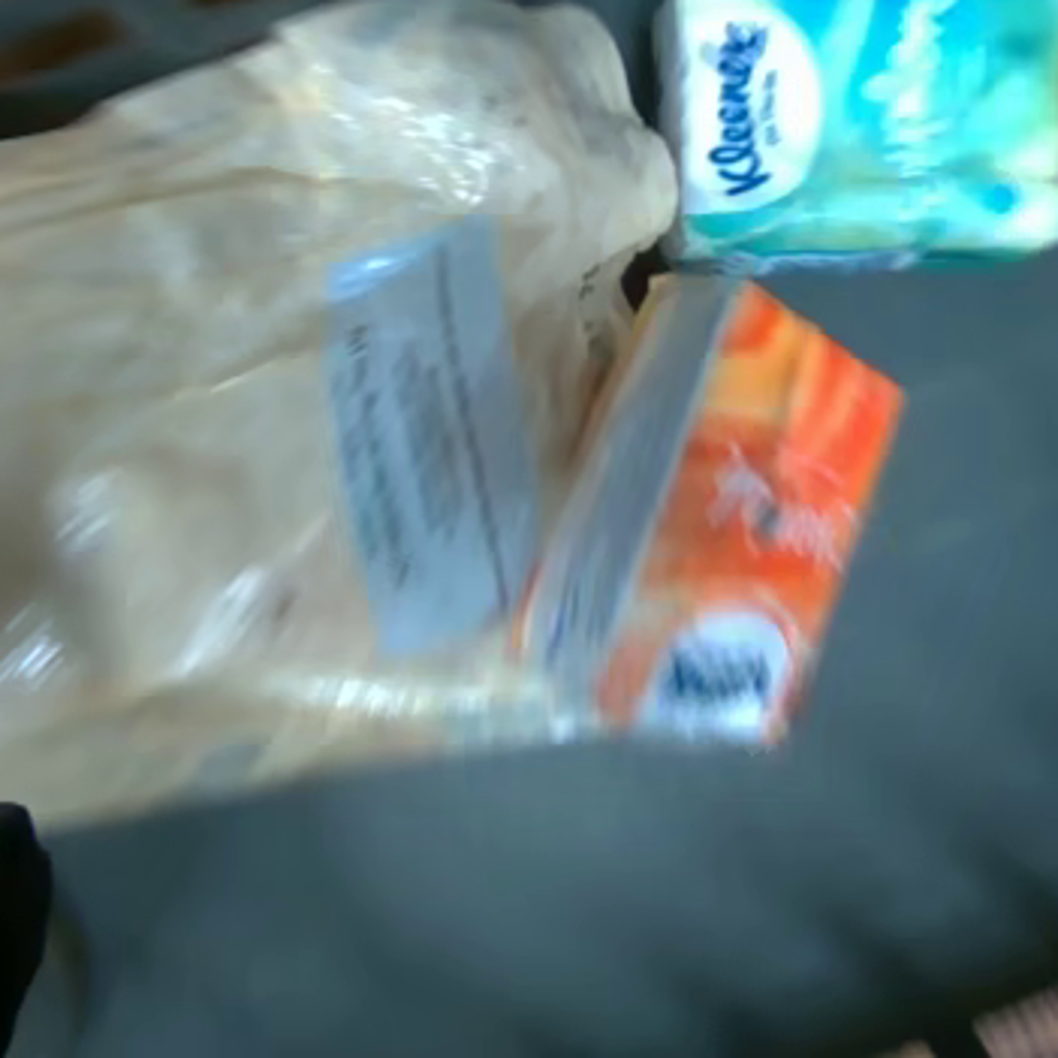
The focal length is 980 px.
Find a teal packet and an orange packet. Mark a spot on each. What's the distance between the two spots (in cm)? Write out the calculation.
Teal packet: pixel (869, 88), depth: about 17.9 cm
Orange packet: pixel (743, 423), depth: about 16.7 cm
Gap across the image: about 6.8 cm
Depth gap = 17.9 - 16.7 = 1.2 cm
Total distance = sqrt(gap across the image^2 + depth gap^2) = sqrt(6.8^2 + 1.2^2) = 6.9 cm
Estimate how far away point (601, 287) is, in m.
0.19
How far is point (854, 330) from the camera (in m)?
0.21
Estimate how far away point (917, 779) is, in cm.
21.9
